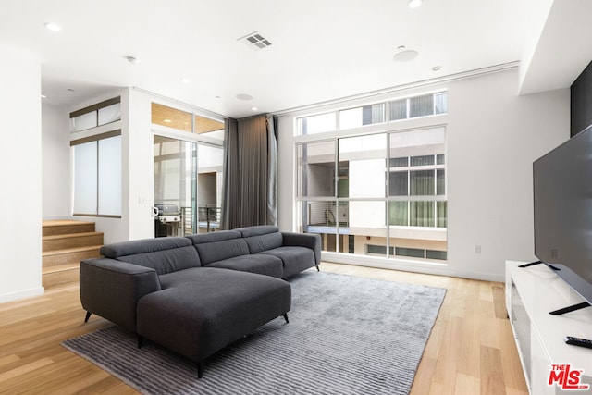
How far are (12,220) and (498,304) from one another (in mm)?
5136

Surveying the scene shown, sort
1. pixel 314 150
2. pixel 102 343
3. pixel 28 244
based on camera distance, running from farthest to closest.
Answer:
pixel 314 150
pixel 28 244
pixel 102 343

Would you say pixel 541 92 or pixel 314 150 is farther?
pixel 314 150

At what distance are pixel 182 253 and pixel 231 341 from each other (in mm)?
1339

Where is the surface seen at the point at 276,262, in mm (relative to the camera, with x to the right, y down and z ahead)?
(-229, 747, 3428)

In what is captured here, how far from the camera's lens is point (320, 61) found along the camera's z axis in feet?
11.7

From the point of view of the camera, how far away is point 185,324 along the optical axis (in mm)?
1764

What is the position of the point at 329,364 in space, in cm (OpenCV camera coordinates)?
(22, 107, 191)

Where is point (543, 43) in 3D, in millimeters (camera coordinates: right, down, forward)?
(2042, -1275, 2451)

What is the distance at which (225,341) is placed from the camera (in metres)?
1.86

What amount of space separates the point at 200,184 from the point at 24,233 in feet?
8.89

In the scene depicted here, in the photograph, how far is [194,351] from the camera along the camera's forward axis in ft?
5.66

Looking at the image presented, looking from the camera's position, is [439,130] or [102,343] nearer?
[102,343]

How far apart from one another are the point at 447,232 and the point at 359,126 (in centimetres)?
216

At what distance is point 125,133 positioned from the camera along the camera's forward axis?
4.31m

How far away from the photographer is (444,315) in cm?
273

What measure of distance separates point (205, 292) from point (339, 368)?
996 millimetres

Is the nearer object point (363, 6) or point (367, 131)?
point (363, 6)

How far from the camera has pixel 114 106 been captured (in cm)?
457

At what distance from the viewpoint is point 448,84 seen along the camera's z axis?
414 centimetres

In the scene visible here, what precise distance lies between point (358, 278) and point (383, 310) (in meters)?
1.12

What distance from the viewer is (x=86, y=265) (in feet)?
7.95

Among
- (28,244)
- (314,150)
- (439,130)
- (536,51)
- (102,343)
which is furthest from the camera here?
(314,150)
